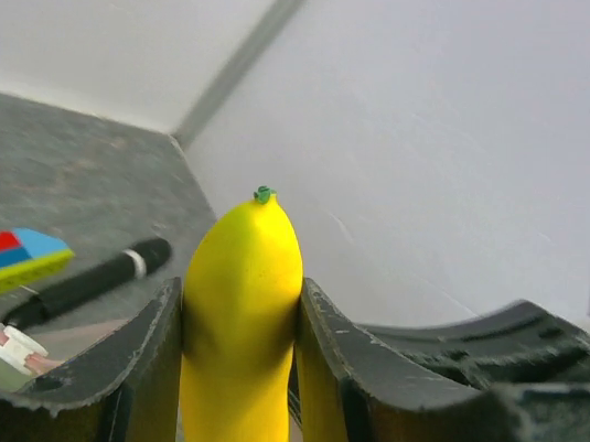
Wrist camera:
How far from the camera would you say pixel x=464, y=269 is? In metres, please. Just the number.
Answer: 0.619
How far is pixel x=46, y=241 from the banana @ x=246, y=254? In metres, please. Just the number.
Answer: 0.453
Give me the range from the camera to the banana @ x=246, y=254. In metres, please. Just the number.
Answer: 0.113
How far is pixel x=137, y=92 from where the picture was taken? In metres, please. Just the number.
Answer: 0.796
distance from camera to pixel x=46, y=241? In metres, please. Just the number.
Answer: 0.487
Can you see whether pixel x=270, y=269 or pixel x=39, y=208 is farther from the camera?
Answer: pixel x=39, y=208
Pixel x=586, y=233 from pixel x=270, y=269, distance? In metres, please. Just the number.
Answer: 0.541
